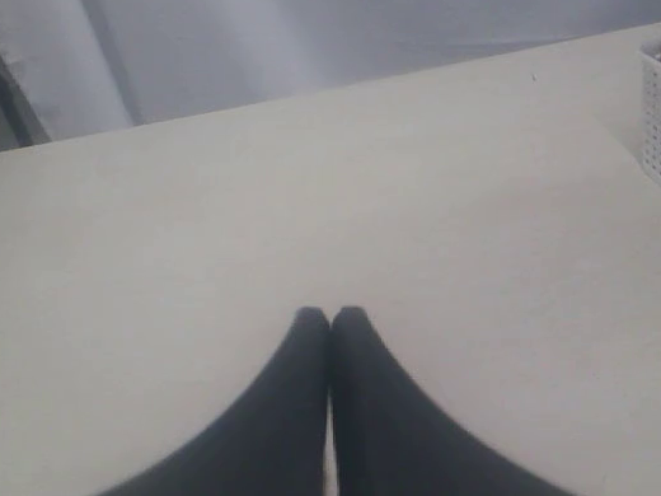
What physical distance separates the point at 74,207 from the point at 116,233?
2.90 inches

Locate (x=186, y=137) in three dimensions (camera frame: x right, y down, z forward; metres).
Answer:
(-0.149, -0.114, 0.642)

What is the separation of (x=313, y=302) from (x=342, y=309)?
2.3cm

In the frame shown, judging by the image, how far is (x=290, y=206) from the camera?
505mm

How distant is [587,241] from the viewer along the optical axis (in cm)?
40.5

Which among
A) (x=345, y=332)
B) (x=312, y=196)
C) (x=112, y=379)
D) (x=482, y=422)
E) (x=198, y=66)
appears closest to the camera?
(x=345, y=332)

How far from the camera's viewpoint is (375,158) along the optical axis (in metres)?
0.540

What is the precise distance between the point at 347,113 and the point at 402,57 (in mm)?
233

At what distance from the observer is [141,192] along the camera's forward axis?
0.566 m

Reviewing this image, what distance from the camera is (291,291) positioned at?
423mm

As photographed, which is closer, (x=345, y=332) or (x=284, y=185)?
(x=345, y=332)

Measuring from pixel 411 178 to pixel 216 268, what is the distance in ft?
0.559

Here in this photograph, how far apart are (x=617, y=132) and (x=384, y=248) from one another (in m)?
0.222

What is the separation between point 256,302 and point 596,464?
0.222 metres

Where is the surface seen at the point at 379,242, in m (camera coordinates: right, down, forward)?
(0.035, -0.004, 0.446)

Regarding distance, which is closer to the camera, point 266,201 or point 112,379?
point 112,379

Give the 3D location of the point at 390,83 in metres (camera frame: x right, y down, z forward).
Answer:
(0.065, -0.177, 0.660)

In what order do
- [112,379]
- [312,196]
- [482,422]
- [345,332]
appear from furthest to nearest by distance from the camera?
[312,196] > [112,379] > [482,422] > [345,332]

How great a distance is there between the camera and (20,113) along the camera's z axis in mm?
803

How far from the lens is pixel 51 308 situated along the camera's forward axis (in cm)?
45.8

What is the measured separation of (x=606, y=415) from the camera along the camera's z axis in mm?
309

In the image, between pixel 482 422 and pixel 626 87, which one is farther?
pixel 626 87

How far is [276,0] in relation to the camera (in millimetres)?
752
